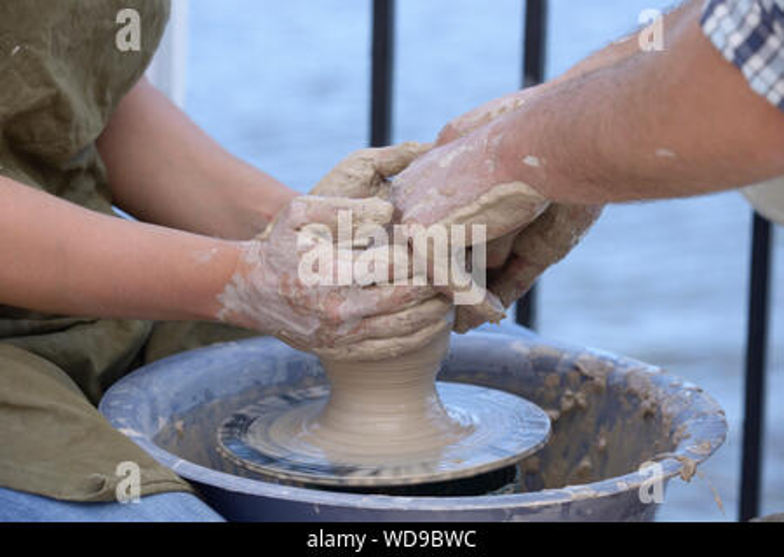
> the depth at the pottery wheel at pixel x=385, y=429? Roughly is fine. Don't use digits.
one hundred twenty-seven centimetres
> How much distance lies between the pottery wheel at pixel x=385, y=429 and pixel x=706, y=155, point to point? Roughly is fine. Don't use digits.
forty-one centimetres
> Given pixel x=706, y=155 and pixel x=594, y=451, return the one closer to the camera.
pixel x=706, y=155
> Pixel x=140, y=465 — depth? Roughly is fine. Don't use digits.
one hundred eleven centimetres
